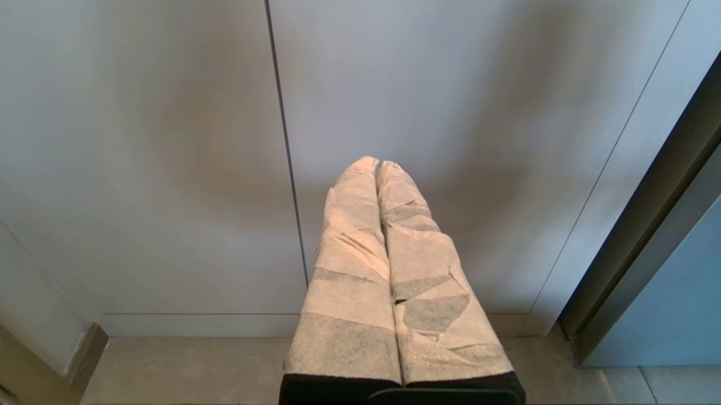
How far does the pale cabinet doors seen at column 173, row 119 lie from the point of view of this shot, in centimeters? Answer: Close to 56 centimeters.
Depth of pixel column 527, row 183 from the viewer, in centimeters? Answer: Maybe 68 centimeters.
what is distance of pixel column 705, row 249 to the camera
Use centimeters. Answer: About 67 centimeters.
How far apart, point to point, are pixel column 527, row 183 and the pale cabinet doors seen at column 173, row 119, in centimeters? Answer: Roughly 51 centimeters in a straight line.
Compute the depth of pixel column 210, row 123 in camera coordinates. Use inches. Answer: Looks like 22 inches.
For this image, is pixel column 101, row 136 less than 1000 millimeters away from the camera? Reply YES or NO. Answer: YES
